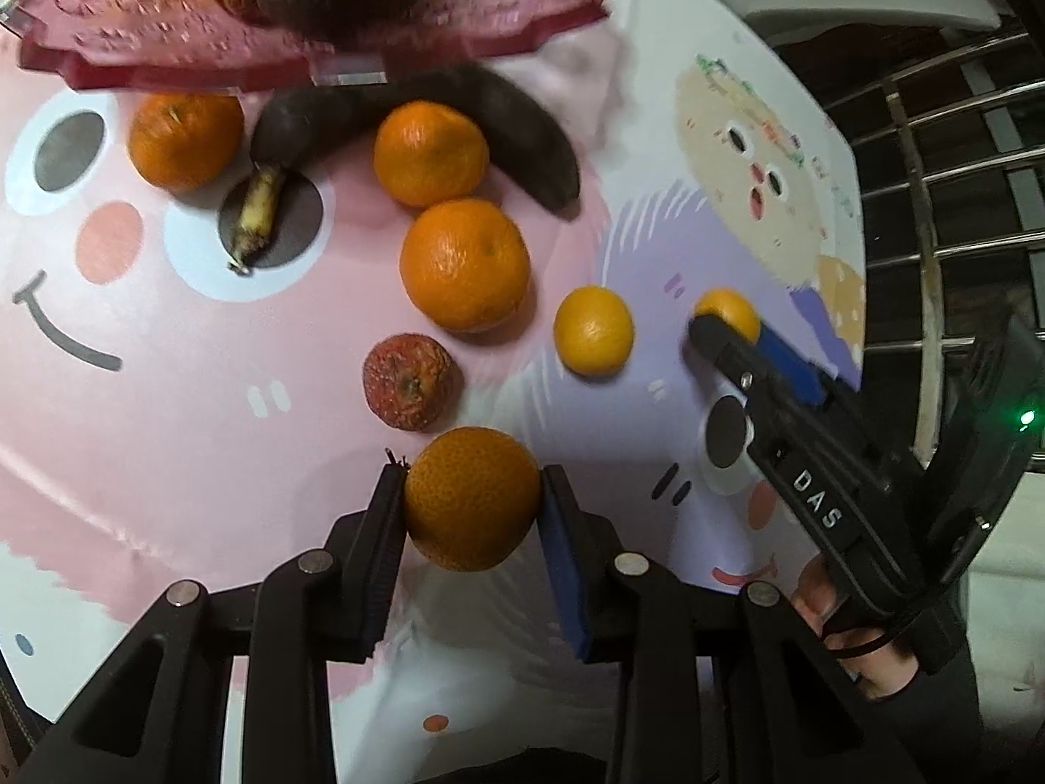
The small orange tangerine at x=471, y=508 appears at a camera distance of 10 cm.
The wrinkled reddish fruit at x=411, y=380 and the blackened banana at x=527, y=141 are 10 cm apart.
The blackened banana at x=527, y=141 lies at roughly 16 cm from the camera.
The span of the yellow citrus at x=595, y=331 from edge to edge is 3 cm.
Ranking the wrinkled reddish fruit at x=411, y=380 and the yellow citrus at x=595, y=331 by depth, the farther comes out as the yellow citrus.
